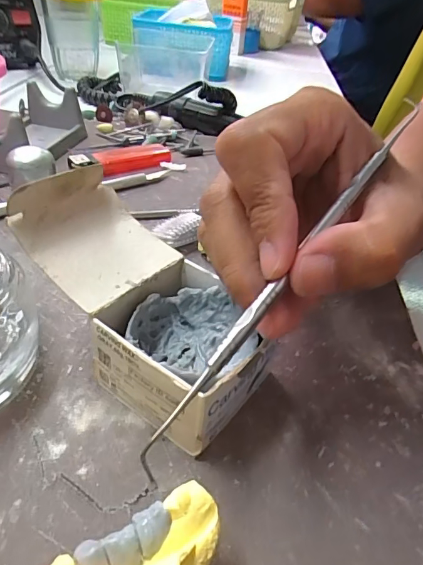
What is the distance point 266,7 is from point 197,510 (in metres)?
0.846

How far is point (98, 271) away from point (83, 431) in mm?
61

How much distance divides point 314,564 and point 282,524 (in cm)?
1.4

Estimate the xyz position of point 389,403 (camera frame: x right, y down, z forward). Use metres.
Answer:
(0.075, 0.051, 0.184)

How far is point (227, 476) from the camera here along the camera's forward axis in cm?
15.2

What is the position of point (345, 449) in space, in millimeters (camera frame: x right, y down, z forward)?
(51, 63, 165)

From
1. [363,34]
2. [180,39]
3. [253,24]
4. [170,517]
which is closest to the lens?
[170,517]

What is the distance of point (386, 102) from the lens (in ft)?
3.826

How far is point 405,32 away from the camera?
1.180m

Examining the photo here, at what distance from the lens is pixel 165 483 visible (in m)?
0.148

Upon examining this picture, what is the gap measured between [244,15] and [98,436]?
2.500 ft

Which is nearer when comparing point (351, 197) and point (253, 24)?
point (351, 197)

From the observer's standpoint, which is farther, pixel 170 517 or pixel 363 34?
pixel 363 34

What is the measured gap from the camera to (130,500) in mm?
142

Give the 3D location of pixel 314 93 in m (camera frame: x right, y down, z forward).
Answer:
(0.036, -0.066, 0.152)

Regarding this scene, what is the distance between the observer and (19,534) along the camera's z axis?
0.433 feet

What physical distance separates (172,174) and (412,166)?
0.173 m

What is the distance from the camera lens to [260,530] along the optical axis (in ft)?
0.457

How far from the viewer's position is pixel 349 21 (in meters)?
1.116

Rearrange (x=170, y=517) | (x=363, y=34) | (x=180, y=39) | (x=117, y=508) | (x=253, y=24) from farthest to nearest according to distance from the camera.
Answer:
(x=363, y=34), (x=253, y=24), (x=180, y=39), (x=117, y=508), (x=170, y=517)

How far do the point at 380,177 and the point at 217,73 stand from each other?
48.4cm

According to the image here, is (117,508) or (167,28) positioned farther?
(167,28)

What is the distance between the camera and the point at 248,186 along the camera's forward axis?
13.3cm
